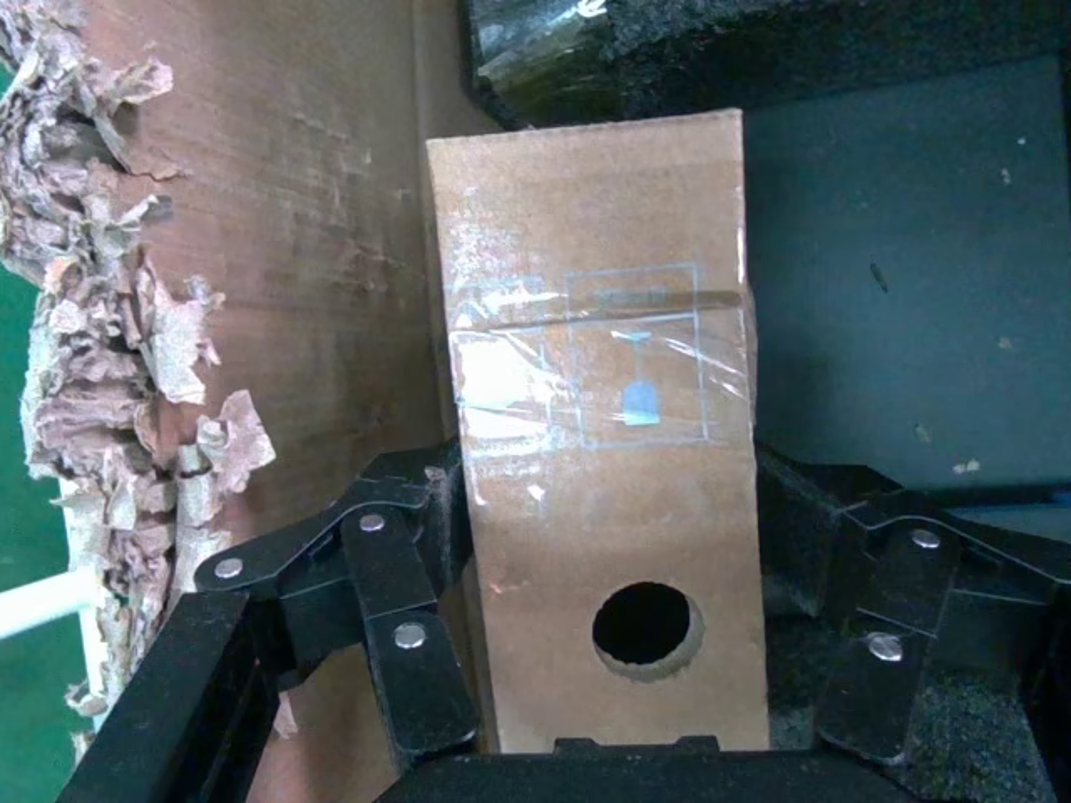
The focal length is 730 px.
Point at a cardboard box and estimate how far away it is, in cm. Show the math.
Position in the image: (588, 213)
Endpoints: (462, 443), (750, 429)
Size in pixels = √((750 − 462)² + (443 − 429)²) = 288 px
Physical size ≈ 5.4 cm
Depth = focal length × physical size / size in pixels = 730 × 5.4 / 288 = 13.7 cm
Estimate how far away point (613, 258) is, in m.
0.13
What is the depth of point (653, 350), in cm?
13.3
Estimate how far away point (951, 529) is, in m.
0.12
